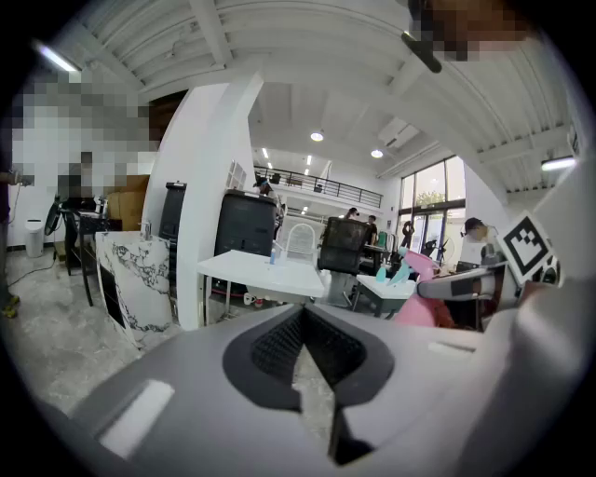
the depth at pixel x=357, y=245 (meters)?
1.505 m

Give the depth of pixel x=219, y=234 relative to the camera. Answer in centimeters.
119.0 cm

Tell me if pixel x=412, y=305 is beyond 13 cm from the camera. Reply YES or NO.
YES

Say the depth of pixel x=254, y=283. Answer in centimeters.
67.1 cm

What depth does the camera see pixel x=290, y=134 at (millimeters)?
5261 mm

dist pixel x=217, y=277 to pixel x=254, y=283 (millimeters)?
202 mm

